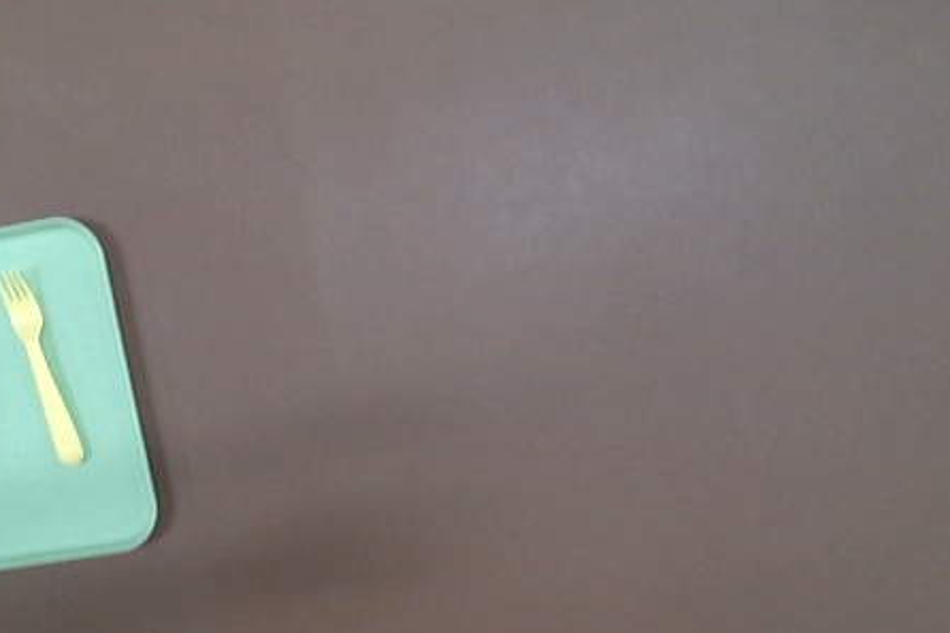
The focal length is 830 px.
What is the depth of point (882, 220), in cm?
59.1
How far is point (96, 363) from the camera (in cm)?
64.7
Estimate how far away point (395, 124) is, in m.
0.606
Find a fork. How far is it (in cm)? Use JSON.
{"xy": [24, 310], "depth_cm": 64.4}
